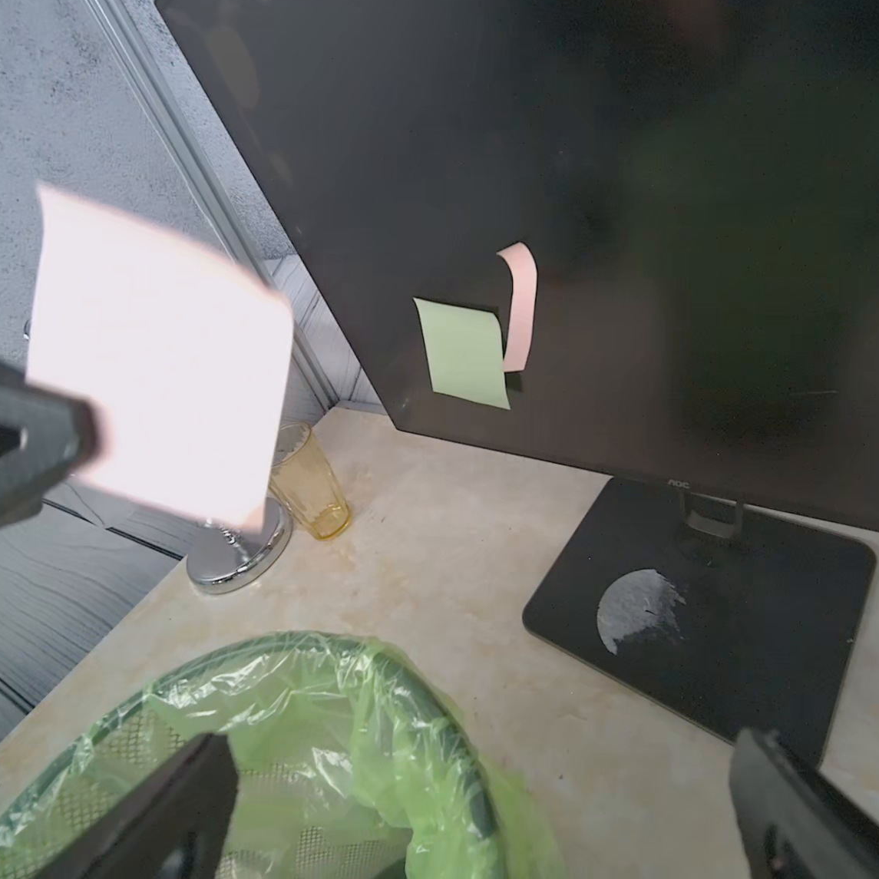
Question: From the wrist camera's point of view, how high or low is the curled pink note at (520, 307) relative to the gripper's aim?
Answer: Up: 1.1 centimetres

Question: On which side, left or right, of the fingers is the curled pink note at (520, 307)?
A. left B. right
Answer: B.

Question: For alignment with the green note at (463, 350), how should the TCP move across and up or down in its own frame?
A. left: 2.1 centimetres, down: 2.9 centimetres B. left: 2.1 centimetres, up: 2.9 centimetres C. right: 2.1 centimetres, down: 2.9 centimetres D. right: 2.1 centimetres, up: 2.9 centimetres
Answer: A.

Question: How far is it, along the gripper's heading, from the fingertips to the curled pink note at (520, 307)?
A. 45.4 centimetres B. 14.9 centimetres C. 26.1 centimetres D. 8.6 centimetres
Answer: C.

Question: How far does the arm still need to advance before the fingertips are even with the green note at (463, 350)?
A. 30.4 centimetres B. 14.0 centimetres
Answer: A.

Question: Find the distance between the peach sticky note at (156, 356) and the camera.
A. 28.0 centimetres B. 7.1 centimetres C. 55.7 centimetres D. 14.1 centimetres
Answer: D.

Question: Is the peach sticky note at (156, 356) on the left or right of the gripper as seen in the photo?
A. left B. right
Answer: A.

